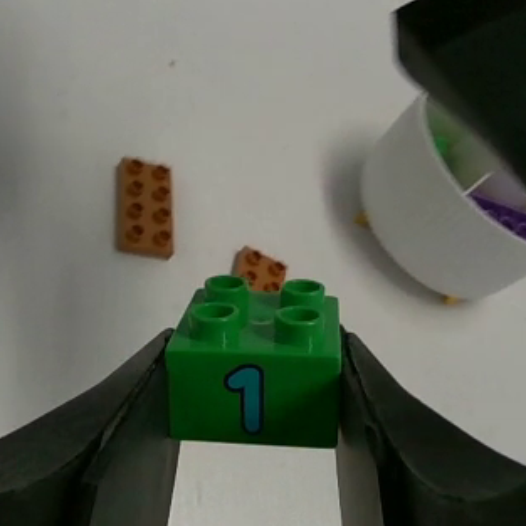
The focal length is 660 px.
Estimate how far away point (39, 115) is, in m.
0.397
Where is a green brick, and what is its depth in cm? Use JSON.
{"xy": [254, 357], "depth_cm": 11.8}
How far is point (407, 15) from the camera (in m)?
0.180
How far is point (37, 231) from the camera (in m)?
0.357
